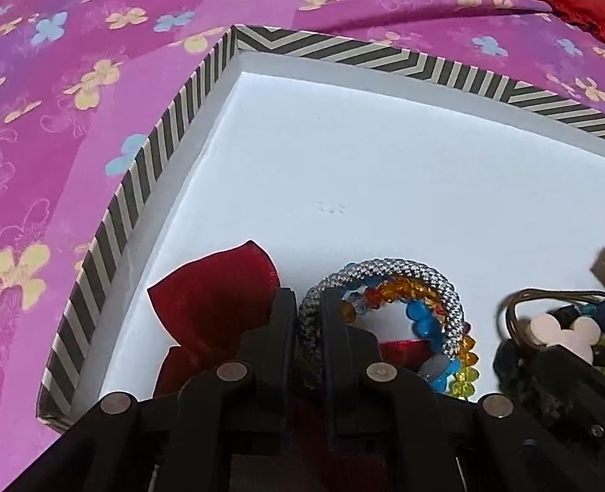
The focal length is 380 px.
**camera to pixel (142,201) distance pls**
14.8 cm

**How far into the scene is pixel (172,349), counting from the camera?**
12.7 cm

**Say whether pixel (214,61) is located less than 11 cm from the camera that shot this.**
No

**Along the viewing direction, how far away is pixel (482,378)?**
14.0 cm

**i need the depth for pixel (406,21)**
27.8 cm

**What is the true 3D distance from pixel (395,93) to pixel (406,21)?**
12.4 cm

